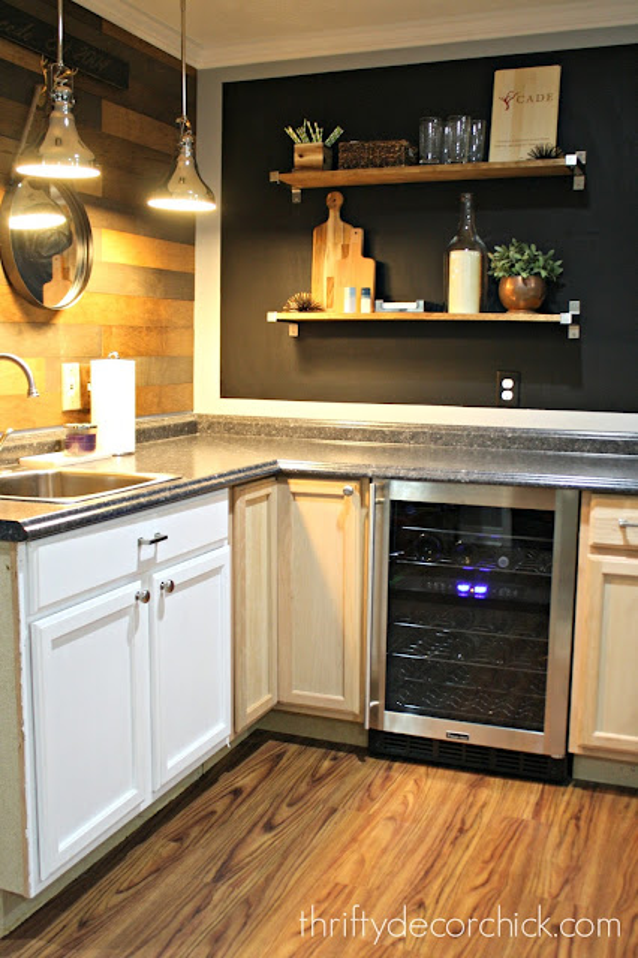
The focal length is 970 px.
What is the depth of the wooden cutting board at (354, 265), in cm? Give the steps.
Edges: (361, 229), (356, 313)
Actual span ≈ 30.0 cm
Span in pixels = √((361 - 356)² + (313 - 229)²) = 84 px
Distance = focal length · actual span / span in pixels = 970 · 30.0 / 84 = 346.4 cm
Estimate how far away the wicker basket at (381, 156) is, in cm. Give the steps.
Edges: (336, 155), (416, 152)
Actual span ≈ 26.9 cm
Span in pixels = √((416 - 336)² + (155 - 152)²) = 80 px
Distance = focal length · actual span / span in pixels = 970 · 26.9 / 80 = 326.2 cm
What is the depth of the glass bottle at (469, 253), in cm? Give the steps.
Edges: (466, 192), (466, 315)
Actual span ≈ 40.6 cm
Span in pixels = 315 - 192 = 123 px
Distance = focal length · actual span / span in pixels = 970 · 40.6 / 123 = 320.2 cm
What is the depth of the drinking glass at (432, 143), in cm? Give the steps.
Edges: (431, 116), (429, 165)
Actual span ≈ 16.0 cm
Span in pixels = √((431 - 429)² + (165 - 116)²) = 49 px
Distance = focal length · actual span / span in pixels = 970 · 16.0 / 49 = 316.7 cm
